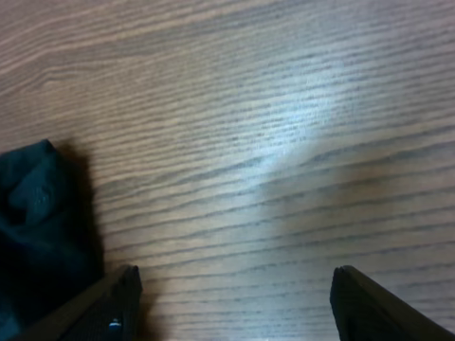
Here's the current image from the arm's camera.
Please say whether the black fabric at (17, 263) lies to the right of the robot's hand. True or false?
false

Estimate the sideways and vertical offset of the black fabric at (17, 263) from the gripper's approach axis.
15.4 centimetres to the left, 7.9 centimetres down

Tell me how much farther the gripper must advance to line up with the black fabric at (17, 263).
approx. 9.5 centimetres

